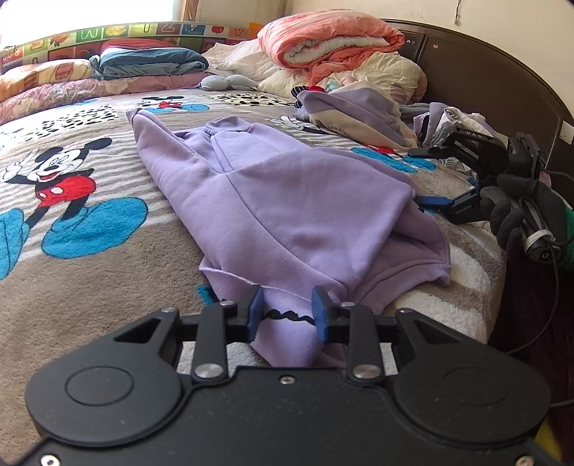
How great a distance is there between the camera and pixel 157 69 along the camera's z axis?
98.3cm

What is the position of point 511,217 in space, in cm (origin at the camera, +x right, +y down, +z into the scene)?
(23.6, -1.4, 21.1)

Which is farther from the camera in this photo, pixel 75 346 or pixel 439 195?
pixel 439 195

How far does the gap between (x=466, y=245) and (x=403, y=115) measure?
24.74 inches

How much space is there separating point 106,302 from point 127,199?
0.444 feet

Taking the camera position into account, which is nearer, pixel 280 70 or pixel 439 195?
pixel 439 195

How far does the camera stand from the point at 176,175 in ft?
0.775

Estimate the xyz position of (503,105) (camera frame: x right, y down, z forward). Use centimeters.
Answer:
(91.7, -53.8, 77.1)

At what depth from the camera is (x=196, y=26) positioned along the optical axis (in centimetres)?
128.3

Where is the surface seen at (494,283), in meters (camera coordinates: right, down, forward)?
(0.250, 0.063, 0.249)

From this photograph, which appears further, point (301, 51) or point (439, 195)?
point (301, 51)

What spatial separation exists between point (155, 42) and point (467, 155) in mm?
1669

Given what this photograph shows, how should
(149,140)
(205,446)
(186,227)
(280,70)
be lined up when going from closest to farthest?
(205,446) → (186,227) → (149,140) → (280,70)

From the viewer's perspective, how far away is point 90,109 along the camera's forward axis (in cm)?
63.2

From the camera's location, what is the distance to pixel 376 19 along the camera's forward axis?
0.896 m

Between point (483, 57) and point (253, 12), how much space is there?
5.180ft

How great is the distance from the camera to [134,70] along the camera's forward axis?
36.02 inches

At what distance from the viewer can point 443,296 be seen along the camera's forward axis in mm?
208

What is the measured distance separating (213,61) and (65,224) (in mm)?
1403

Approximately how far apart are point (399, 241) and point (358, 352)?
0.632 feet

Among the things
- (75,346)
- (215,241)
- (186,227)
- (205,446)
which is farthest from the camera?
(186,227)

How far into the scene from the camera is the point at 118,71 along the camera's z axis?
33.98 inches

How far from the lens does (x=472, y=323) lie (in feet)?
0.615
